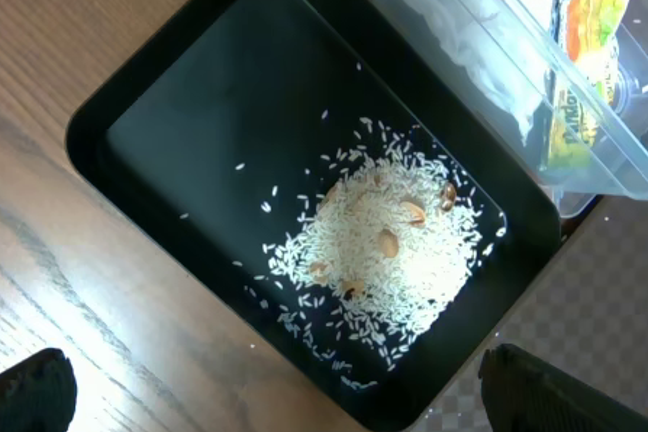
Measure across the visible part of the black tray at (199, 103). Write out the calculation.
Physical span ≈ 28.2 cm
Edges: (165, 24), (482, 341)
Span in the image = √((482 - 165)² + (341 - 24)²) = 448 px
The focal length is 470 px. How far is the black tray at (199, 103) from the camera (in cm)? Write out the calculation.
Distance from the camera = focal length × physical span / span in the image = 470 × 28.2 / 448 = 29.6 cm
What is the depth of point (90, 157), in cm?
28.4
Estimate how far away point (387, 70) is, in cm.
31.2
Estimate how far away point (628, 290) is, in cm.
36.4
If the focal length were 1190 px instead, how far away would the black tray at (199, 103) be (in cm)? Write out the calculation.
Distance from the camera = focal length × physical span / span in the image = 1190 × 28.2 / 448 = 74.9 cm
